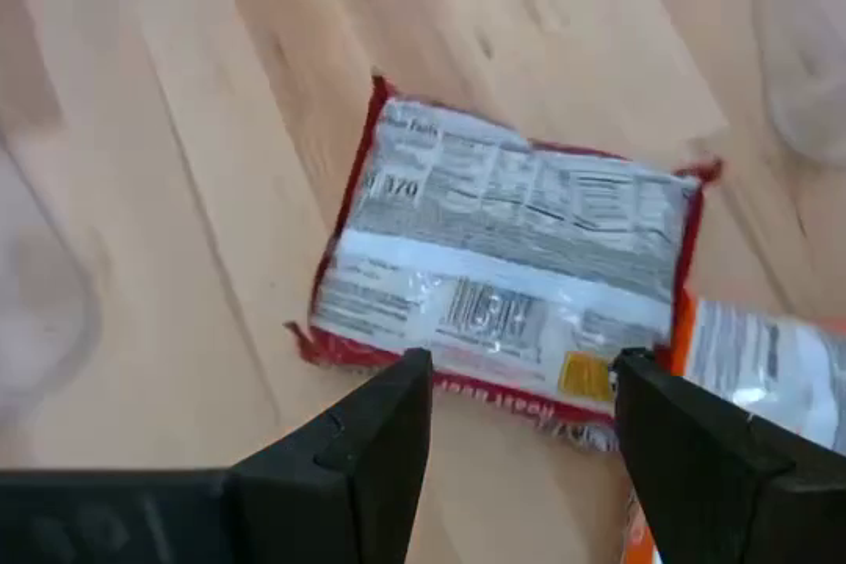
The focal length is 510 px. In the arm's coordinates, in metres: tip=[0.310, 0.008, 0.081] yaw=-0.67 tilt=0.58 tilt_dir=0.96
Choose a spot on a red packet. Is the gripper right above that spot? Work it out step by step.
Red packet: at (508, 282)
Spot straight below the gripper: (513, 379)
Error right in the image ~ -0.001 m
Error up in the image ~ 0.027 m
Image right, in the arm's axes = (cos(yaw), sin(yaw)) = (cos(-0.67), sin(-0.67)) = (0.784, -0.621)
Image up, in the arm's axes = (-sin(yaw), cos(yaw)) = (0.621, 0.784)
Move = error right * image right + error up * image up = -0.001 * (0.784, -0.621) + 0.027 * (0.621, 0.784) = (0.016, 0.022) m
Target = tip + move = (0.310, 0.008) + (0.016, 0.022) = (0.326, 0.030) m
Length of the move = sqrt(0.016**2 + 0.022**2) = 0.027 m
Lined up (within 0.02 m)? 0.027 >= 0.02, so no
